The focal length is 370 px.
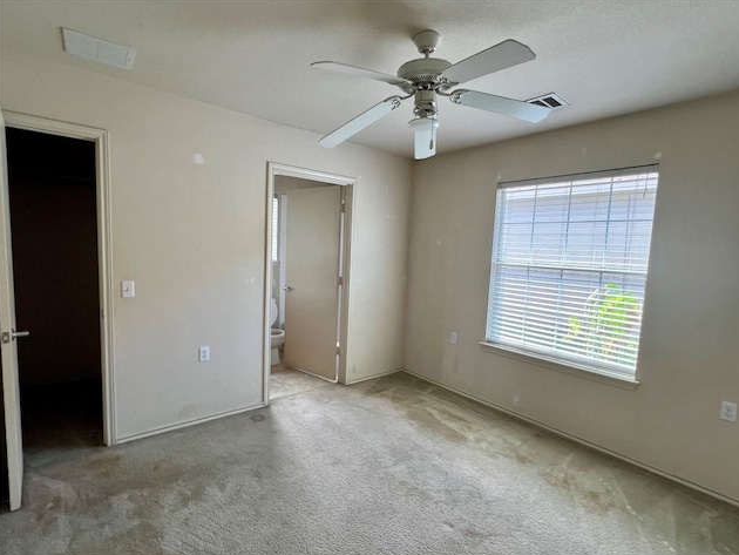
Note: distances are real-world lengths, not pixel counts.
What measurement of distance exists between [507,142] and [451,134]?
52 cm

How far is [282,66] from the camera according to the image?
2.05m

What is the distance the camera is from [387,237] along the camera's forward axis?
3.95m

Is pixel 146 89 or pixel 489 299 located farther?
pixel 489 299

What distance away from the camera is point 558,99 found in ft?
7.66

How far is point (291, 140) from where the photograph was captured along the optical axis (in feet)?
10.2

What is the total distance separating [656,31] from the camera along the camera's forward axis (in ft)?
5.27

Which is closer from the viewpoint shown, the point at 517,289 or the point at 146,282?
the point at 146,282

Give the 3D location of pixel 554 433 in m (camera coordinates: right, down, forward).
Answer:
(1.46, 1.23, 2.91)

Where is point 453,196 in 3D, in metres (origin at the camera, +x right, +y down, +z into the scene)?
(0.83, -0.80, 3.66)

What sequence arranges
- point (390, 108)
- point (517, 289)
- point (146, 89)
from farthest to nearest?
point (517, 289) > point (146, 89) > point (390, 108)

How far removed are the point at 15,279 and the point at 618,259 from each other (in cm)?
500

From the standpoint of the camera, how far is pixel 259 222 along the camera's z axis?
9.95 ft

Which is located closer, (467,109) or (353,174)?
(467,109)

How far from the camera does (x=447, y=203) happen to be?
371 centimetres

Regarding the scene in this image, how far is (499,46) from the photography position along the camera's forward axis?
1224 mm

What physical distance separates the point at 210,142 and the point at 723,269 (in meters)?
3.44

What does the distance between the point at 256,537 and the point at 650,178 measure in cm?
315

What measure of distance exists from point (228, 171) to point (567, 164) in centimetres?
260

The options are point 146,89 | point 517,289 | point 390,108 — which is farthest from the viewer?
point 517,289

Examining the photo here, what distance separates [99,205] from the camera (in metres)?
2.38

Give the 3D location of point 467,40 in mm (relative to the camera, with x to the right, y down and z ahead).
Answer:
(462, -1116, 1742)

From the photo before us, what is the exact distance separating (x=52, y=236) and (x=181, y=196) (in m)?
1.82
